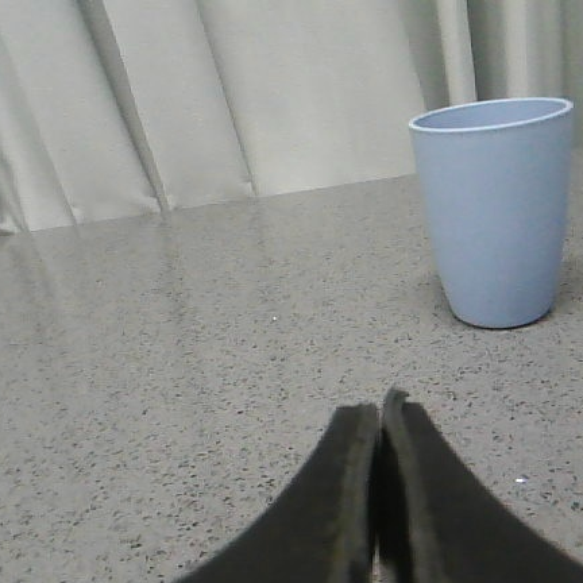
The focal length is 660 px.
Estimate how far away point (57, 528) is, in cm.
24.4
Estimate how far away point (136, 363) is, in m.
0.36
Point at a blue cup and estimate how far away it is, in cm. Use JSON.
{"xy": [491, 158], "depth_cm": 29.2}
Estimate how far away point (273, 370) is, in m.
0.33
